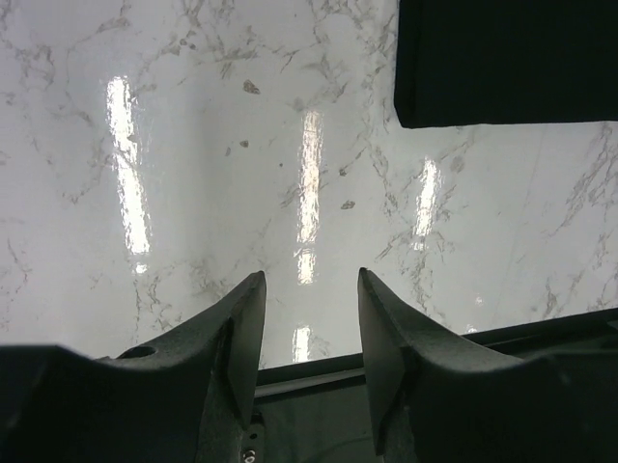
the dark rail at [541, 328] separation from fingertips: 37 centimeters
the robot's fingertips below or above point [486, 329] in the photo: above
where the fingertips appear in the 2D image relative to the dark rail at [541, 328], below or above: above
